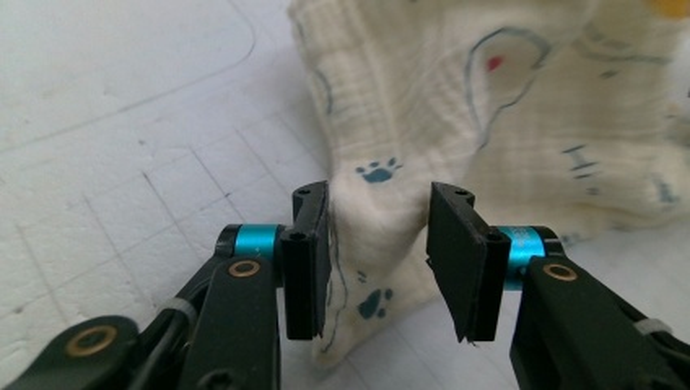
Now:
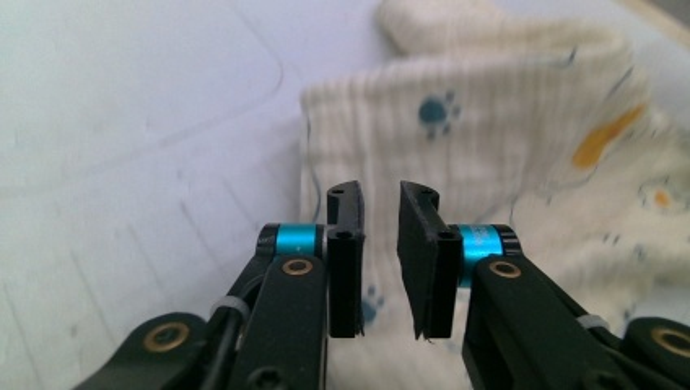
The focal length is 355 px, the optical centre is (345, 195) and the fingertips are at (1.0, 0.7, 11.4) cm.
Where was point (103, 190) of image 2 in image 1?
[55, 159]
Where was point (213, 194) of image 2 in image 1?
[181, 162]
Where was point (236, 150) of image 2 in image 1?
[206, 117]
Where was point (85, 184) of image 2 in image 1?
[34, 152]
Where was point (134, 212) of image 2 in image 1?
[90, 181]
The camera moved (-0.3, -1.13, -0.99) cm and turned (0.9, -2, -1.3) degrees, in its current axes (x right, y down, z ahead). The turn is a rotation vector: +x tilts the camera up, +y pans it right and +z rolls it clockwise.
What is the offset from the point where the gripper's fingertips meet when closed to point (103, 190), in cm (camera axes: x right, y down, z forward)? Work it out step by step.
In image 1: (55, 159)
Lens distortion: small
With the camera's turn undone = (55, 159) rotated by (-0.9, 2, 1.3) degrees = (76, 159)
Shift in y = 159 - 190 = -31 px
Pixels from centre = 159 - 195 = -36 px
Depth = (focal length * move down - pixels from centre * move ahead) / shift = (355 * (-1.13) - (-36) * (-0.99)) / (-31) = (-401.15 - 35.64) / (-31) = -436.79 / (-31) = 14.1 cm
Right of the camera = (x - centre x) * depth / focal length = (103 - 345) * 14.1 / 355 = -9.6 cm
Down from the camera = (y - centre y) * depth / focal length = (190 - 195) * 14.1 / 355 = -0.2 cm
From the fingertips = (right, down, depth) - fingertips = (-9.6, -0.2, 14.1) - (1.0, 0.7, 11.4) = (-10.6, -0.9, 2.7) cm
Between the fingers? no
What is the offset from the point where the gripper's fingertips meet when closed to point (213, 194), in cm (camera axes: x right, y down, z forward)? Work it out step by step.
In image 1: (181, 162)
Lens distortion: small
With the camera's turn undone = (181, 162) rotated by (-0.9, 2, 1.3) degrees = (197, 165)
Shift in y = 165 - 194 = -29 px
Pixels from centre = 165 - 195 = -30 px
Depth = (focal length * move down - pixels from centre * move ahead) / shift = (355 * (-1.13) - (-30) * (-0.99)) / (-29) = (-401.15 - 29.7) / (-29) = -430.85 / (-29) = 14.9 cm
Right of the camera = (x - centre x) * depth / focal length = (213 - 345) * 14.9 / 355 = -5.5 cm
Down from the camera = (y - centre y) * depth / focal length = (194 - 195) * 14.9 / 355 = 0.0 cm
From the fingertips = (right, down, depth) - fingertips = (-5.5, 0.0, 14.9) - (1.0, 0.7, 11.4) = (-6.5, -0.7, 3.5) cm
Between the fingers? no
